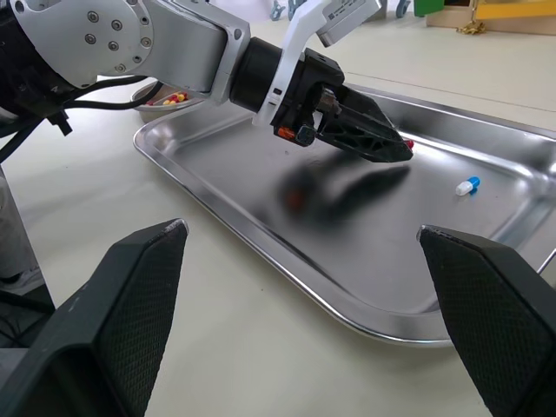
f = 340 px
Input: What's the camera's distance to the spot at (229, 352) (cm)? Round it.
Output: Roughly 15 centimeters from the viewpoint.
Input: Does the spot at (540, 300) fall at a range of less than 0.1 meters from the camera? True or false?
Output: true
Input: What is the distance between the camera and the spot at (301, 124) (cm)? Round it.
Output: I'd estimate 23 centimeters.
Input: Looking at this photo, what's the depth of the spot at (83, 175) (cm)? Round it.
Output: It's about 30 centimeters away.
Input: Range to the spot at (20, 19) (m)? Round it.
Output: Roughly 0.18 meters from the viewpoint.
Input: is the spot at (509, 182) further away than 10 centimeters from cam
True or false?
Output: true
